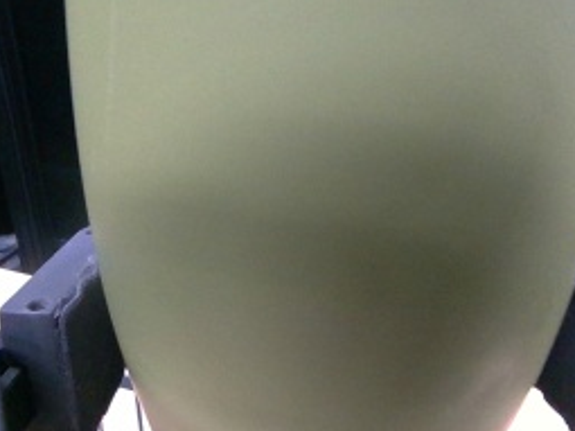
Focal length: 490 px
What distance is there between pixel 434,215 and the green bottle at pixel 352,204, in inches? About 0.3in.
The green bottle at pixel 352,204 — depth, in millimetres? About 49mm.
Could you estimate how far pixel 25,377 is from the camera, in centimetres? About 6.9cm.
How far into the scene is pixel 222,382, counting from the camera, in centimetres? About 6.2cm.
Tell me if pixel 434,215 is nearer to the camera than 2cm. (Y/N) N.
